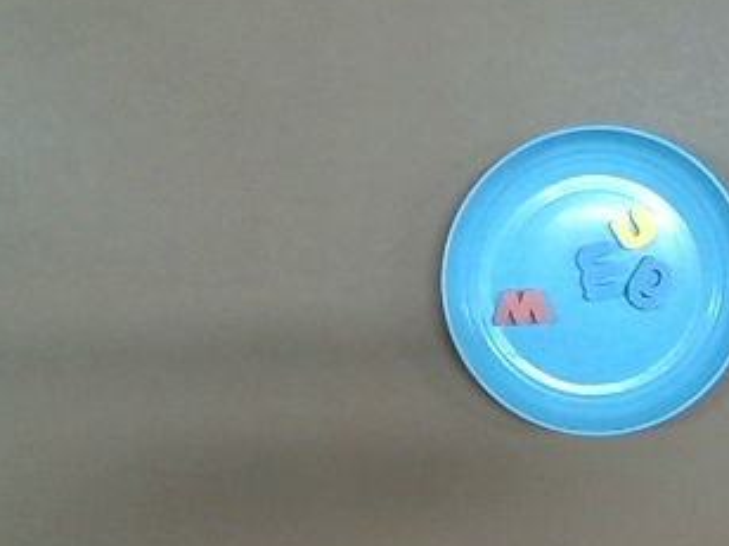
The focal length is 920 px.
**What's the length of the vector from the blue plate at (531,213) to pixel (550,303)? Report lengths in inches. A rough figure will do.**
My estimate is 2 in.

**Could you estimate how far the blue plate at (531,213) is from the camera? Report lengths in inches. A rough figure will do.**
Close to 23 in.

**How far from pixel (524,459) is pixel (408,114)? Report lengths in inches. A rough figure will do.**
Somewhere around 9 in.

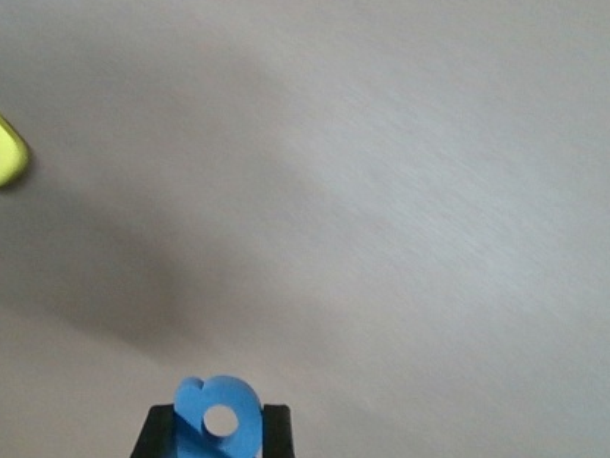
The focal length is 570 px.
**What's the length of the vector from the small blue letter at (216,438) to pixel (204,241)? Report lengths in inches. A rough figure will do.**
My estimate is 3 in.

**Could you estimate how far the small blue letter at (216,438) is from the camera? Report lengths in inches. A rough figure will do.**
Close to 6 in.

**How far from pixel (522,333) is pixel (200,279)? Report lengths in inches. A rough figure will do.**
Somewhere around 5 in.

